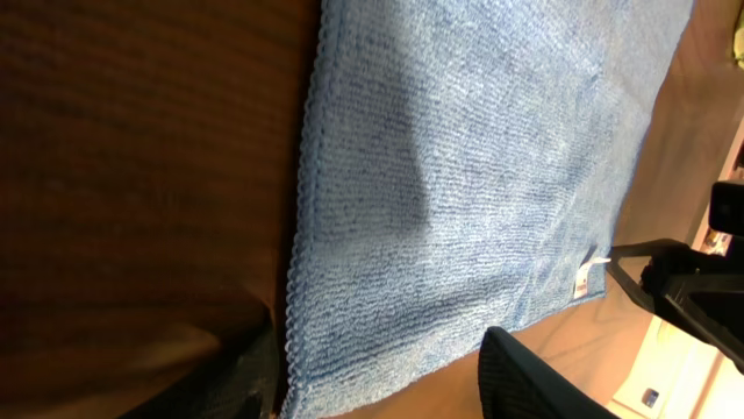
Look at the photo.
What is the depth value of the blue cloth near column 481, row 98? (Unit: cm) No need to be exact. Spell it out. thirteen centimetres
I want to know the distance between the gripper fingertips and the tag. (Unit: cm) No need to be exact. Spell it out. twenty-five centimetres
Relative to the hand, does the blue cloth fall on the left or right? right
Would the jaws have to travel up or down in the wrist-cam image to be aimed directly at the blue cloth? up
